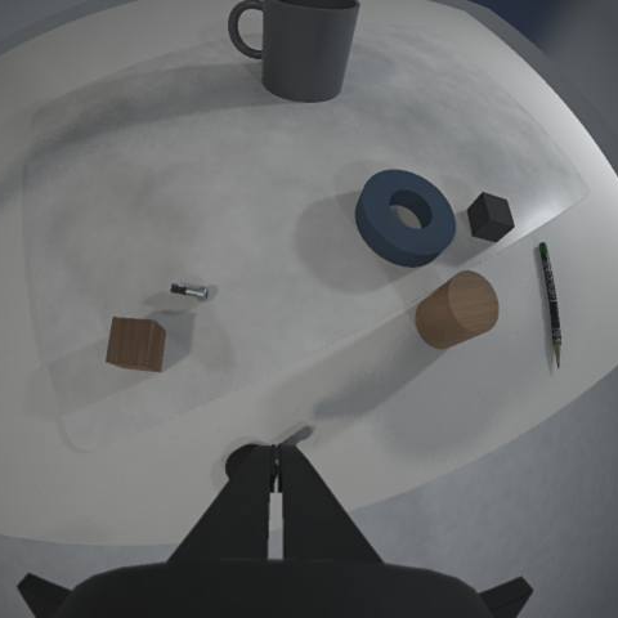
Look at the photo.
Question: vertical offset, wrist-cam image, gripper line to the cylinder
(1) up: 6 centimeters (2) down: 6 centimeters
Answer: 1

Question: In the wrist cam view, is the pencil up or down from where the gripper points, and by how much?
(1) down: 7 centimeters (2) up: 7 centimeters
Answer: 2

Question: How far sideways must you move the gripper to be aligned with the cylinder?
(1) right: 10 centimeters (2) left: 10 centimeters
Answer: 1

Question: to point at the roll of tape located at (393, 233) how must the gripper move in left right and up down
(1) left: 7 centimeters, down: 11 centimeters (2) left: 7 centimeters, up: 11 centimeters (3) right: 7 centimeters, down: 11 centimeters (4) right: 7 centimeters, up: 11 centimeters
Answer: 4

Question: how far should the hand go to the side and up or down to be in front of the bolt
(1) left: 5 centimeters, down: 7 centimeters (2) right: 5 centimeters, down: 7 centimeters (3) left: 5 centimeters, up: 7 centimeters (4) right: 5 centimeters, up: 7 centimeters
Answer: 3

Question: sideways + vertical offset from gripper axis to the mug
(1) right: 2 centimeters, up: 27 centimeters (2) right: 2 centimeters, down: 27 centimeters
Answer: 1

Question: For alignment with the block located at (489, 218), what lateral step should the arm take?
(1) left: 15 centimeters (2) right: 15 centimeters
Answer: 2

